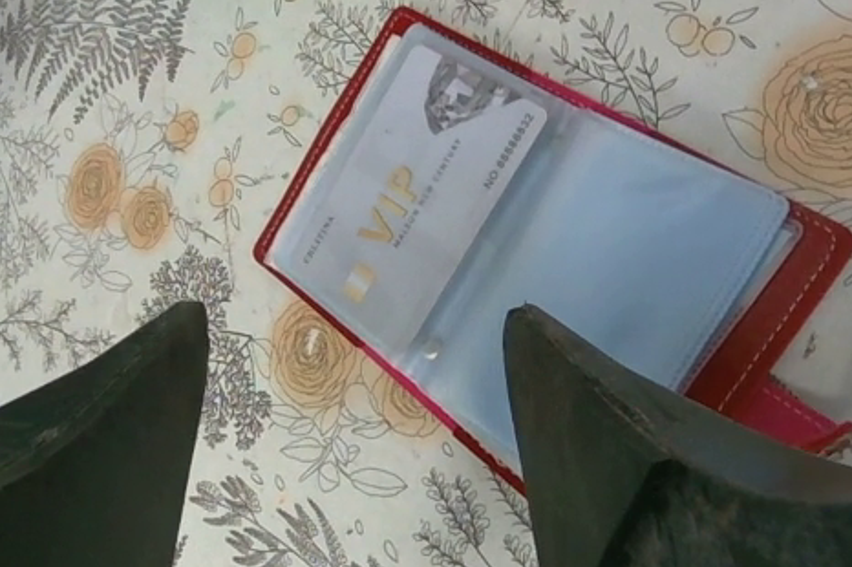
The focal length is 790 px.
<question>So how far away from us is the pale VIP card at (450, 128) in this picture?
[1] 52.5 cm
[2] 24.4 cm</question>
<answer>2</answer>
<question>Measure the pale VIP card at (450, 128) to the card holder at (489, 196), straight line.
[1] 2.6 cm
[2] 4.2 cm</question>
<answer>1</answer>
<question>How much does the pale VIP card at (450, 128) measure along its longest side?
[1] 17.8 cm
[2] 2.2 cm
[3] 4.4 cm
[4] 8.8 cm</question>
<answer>4</answer>
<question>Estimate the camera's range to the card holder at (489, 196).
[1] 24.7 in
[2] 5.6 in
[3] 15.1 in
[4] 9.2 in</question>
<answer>4</answer>
